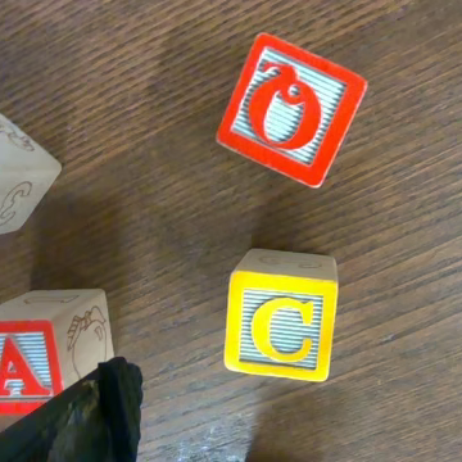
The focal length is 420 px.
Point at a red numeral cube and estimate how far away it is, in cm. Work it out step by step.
Location: (297, 95)
Opposite edges: (264, 165), (314, 55)
Apparent span = √((314 - 264)² + (165 - 55)²) = 121 px
Physical span ≈ 3.0 cm
Distance from the camera = focal length · physical span / apparent span = 420 · 3.0 / 121 = 10.4 cm
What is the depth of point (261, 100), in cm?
10.5
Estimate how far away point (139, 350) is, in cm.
15.3
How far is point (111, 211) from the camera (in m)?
0.145
